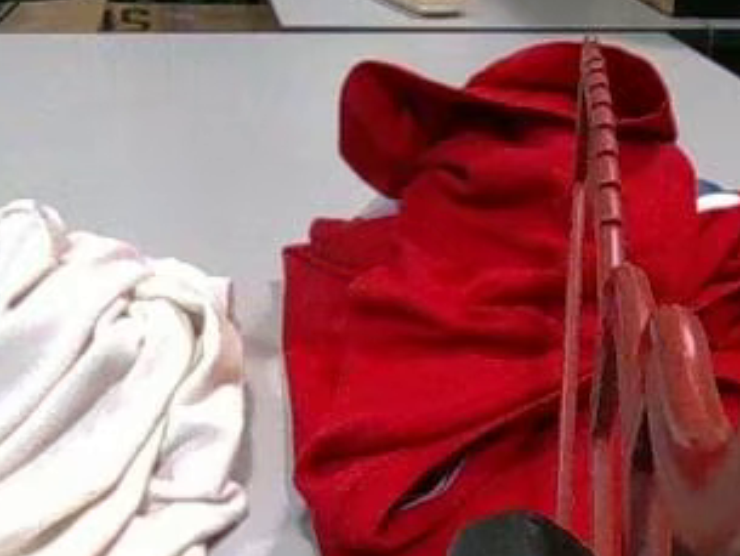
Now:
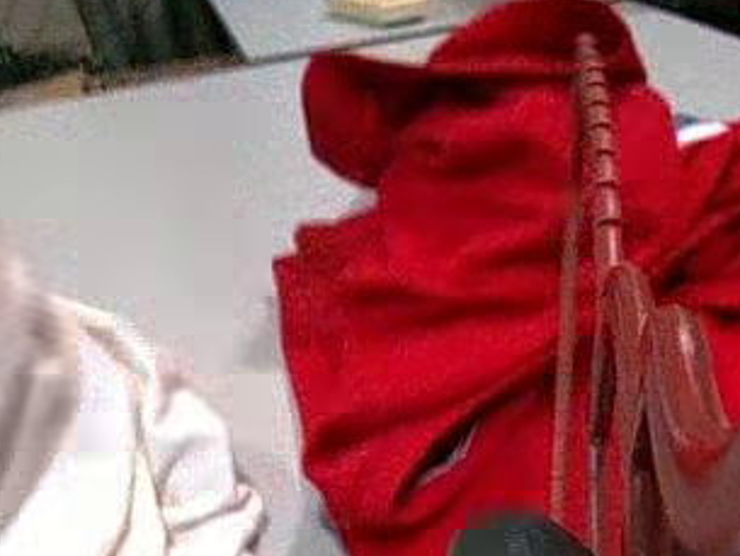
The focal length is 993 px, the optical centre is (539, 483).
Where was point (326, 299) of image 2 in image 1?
[334, 302]
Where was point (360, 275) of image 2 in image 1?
[372, 286]
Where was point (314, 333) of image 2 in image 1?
[318, 334]
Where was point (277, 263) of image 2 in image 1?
[288, 252]
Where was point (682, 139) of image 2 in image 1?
[701, 205]
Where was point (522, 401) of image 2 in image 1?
[513, 442]
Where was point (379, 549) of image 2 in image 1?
out of view
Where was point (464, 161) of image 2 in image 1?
[489, 191]
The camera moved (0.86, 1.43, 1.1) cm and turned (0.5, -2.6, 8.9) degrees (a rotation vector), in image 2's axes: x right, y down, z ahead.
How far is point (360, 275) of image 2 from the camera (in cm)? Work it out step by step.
In image 1: (372, 286)
Lens distortion: small
With the camera's turn undone = (372, 286) rotated by (-0.5, 2.6, -8.9) degrees = (391, 321)
Disparity in y = 321 - 275 = 46 px
Pixels from centre = 321 - 483 = -162 px
Depth = (focal length * move down - pixels from centre * move ahead) / disparity = (993 * 1.43 - (-162) * 1.1) / 46 = (1419.99 - (-178.2)) / 46 = 1598.19 / 46 = 34.7 cm
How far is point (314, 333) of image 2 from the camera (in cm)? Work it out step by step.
In image 1: (318, 334)
Lens distortion: small
With the camera's turn undone = (318, 334) rotated by (-0.5, 2.6, -8.9) degrees = (345, 376)
Disparity in y = 376 - 333 = 43 px
Pixels from centre = 376 - 483 = -107 px
Depth = (focal length * move down - pixels from centre * move ahead) / disparity = (993 * 1.43 - (-107) * 1.1) / 43 = (1419.99 - (-117.7)) / 43 = 1537.69 / 43 = 35.8 cm
